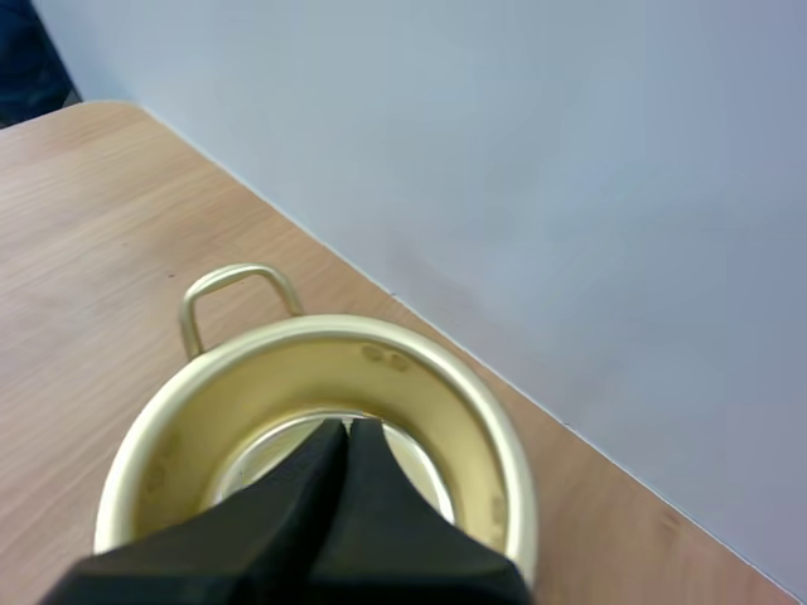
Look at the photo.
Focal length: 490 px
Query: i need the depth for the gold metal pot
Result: approximately 8.1 in
